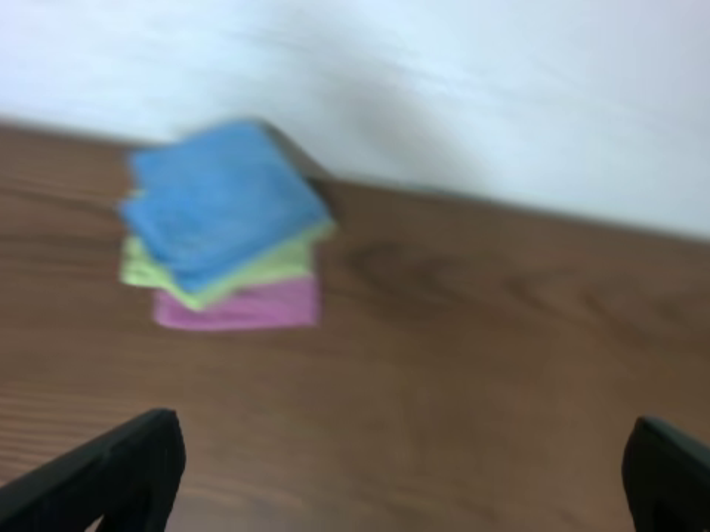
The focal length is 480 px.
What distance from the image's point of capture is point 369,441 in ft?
1.568

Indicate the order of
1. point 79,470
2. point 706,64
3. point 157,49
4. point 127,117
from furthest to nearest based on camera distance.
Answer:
point 127,117
point 157,49
point 706,64
point 79,470

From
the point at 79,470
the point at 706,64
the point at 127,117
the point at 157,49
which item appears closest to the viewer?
the point at 79,470

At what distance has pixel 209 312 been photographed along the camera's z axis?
1.621 feet

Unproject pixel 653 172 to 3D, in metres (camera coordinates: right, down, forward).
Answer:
(0.364, -0.115, 0.551)

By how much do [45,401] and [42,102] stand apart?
339mm

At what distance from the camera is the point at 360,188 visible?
59.9 centimetres

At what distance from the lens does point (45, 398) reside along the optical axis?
471mm

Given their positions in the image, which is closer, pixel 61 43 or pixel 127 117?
pixel 61 43

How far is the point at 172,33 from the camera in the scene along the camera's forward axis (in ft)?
1.585

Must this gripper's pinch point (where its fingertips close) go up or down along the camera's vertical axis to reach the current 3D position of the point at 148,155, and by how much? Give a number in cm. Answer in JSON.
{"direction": "up", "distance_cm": 13.8}

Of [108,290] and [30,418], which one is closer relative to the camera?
[30,418]

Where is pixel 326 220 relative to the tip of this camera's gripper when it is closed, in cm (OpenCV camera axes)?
(-3.6, -7.9, 39.2)

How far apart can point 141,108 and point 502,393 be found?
0.517m

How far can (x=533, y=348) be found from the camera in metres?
0.532

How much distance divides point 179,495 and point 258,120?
39.7 cm

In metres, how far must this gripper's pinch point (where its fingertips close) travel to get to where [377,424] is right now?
0.410

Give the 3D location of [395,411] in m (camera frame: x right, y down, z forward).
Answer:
(0.043, 0.150, 0.491)

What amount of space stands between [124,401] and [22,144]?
32.9 centimetres

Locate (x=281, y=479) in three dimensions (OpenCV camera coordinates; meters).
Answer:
(-0.068, 0.201, 0.458)

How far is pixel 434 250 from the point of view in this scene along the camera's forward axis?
1.877 feet

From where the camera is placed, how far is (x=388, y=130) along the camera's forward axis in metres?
0.555

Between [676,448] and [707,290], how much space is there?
0.656 metres

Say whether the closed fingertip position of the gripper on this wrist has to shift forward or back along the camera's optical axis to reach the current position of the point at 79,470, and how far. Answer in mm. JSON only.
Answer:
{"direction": "back", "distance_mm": 23}

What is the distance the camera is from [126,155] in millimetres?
587

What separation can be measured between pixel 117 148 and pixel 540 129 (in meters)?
0.491

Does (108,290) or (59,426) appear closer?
(59,426)
